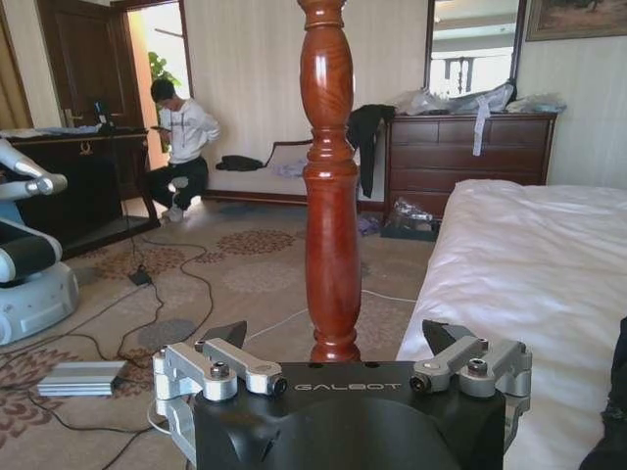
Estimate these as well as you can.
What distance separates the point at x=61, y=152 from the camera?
8.1 feet.
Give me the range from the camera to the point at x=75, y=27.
12.4 feet.
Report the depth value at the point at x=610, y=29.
9.0 feet.
